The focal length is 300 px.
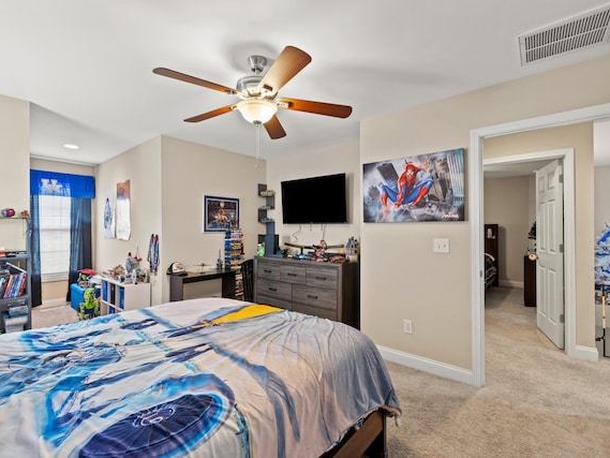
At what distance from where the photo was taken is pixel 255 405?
0.98m

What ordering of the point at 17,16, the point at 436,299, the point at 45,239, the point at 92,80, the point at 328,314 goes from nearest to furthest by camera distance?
the point at 17,16 < the point at 92,80 < the point at 436,299 < the point at 328,314 < the point at 45,239

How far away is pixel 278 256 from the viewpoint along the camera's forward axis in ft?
13.5

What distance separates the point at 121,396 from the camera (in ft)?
3.16

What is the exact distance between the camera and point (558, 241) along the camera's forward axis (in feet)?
11.0

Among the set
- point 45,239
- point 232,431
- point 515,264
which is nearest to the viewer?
point 232,431

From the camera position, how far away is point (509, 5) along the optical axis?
5.19ft

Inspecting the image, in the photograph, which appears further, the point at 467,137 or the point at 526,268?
the point at 526,268

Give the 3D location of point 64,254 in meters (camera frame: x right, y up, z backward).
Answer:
(-4.06, -0.44, -4.93)

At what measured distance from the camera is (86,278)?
452 cm

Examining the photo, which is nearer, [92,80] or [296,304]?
[92,80]

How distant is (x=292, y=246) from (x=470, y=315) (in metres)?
2.59

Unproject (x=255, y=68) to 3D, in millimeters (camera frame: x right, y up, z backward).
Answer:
(-344, 1113, -2060)

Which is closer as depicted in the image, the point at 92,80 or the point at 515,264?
the point at 92,80

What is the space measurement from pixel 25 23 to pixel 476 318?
144 inches

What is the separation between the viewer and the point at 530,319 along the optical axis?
14.2 ft

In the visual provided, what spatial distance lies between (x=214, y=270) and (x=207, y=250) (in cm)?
30

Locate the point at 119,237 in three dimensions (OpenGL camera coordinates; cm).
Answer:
(-280, -13, -443)

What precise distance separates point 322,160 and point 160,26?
9.20 ft

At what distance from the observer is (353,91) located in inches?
99.1

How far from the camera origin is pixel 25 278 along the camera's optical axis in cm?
247

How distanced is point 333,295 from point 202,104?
238cm

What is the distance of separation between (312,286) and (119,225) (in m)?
3.09
